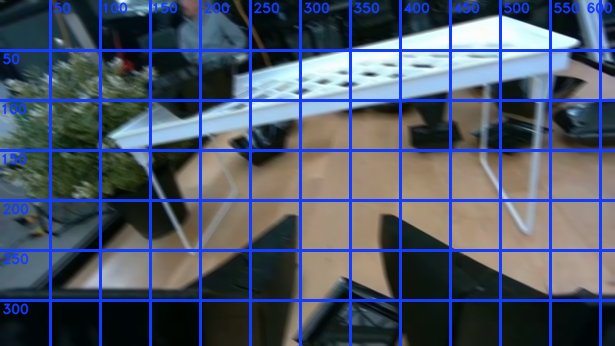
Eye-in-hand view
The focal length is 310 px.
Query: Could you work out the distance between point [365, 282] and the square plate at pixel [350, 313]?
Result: Looks like 0.034 m.
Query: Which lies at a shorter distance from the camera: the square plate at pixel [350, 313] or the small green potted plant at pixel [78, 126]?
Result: The square plate is closer to the camera.
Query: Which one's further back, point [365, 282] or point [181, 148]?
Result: It's point [181, 148].
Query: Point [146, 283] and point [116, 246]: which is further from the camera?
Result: Point [116, 246], by depth.
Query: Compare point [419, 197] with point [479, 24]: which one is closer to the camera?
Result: Point [479, 24] is closer to the camera.
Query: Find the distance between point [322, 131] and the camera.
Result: Its depth is about 0.570 m.
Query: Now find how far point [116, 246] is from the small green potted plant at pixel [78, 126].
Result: Around 0.185 m.
